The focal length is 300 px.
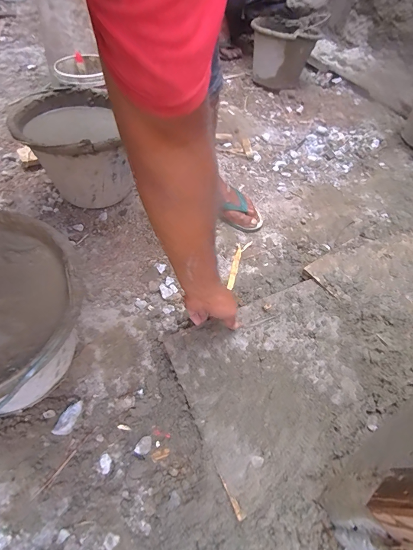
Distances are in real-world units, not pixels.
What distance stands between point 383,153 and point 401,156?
0.061 metres

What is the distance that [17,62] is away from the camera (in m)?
1.275

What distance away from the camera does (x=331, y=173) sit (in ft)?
3.449

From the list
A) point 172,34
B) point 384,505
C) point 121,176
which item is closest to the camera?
point 172,34

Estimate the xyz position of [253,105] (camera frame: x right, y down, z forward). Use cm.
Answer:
(19.6, -71.4, 126.3)

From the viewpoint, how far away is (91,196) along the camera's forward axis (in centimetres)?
74.4

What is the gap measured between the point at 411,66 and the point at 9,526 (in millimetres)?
2000

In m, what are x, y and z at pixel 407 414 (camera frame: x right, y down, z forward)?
(0.319, 0.222, 0.477)

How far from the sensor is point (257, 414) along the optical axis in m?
0.496

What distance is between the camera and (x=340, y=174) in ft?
3.433

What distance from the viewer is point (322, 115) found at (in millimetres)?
1253

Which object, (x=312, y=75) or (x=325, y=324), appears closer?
(x=325, y=324)

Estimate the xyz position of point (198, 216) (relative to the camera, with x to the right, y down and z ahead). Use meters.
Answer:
(-0.009, -0.068, 0.350)

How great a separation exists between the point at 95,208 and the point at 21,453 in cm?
55.0

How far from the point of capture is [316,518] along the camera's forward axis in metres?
0.420

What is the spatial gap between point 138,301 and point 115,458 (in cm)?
29.0

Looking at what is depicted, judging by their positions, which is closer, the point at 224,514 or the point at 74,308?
the point at 74,308

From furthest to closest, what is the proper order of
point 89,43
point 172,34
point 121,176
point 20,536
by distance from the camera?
point 89,43 > point 121,176 > point 20,536 > point 172,34

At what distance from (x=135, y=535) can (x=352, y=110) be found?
157.3cm

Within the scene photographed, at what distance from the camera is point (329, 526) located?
42.3cm

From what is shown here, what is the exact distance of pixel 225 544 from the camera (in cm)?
40.8

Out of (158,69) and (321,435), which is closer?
(158,69)

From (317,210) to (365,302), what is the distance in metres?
0.351
